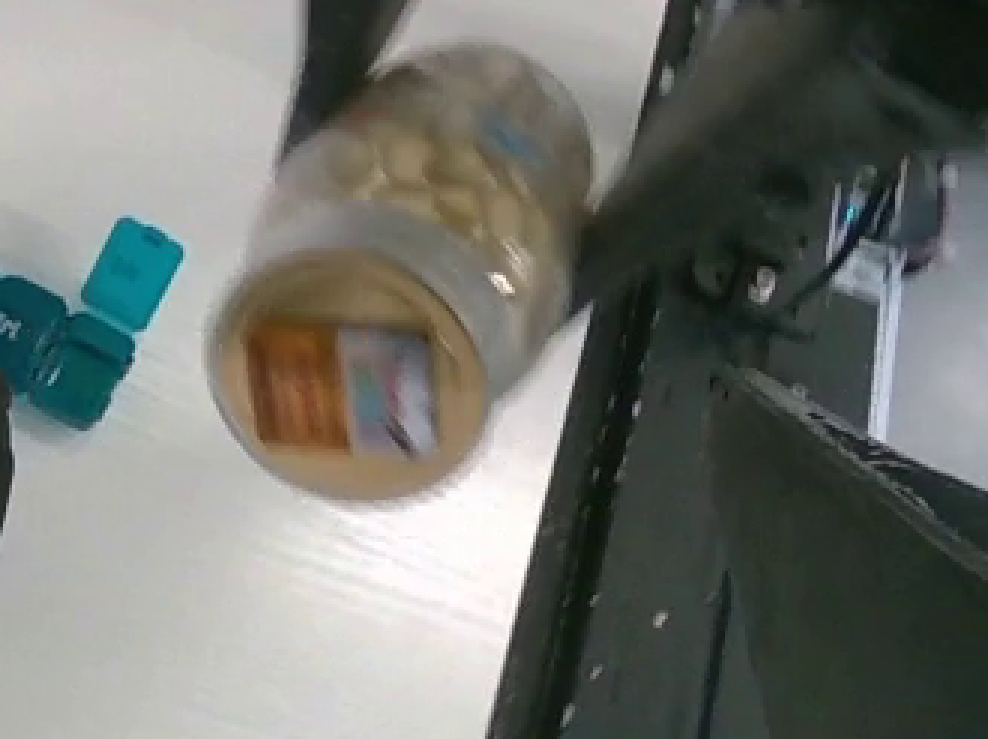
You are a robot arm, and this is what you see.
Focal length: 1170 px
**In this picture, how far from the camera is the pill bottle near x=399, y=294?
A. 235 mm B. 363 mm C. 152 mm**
C

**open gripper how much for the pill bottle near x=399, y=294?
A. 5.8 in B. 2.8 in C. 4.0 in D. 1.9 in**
D

